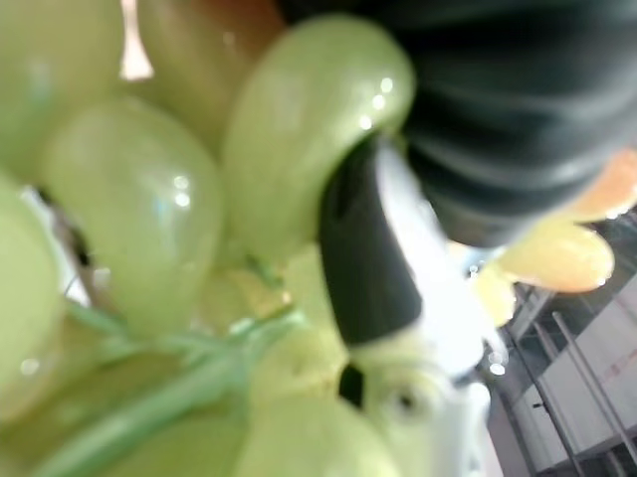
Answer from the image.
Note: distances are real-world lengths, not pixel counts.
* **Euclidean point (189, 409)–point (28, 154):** 6 cm.
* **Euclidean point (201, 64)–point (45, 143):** 3 cm.
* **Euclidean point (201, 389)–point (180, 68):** 7 cm.
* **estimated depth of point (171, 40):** 6 cm.
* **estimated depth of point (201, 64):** 6 cm.
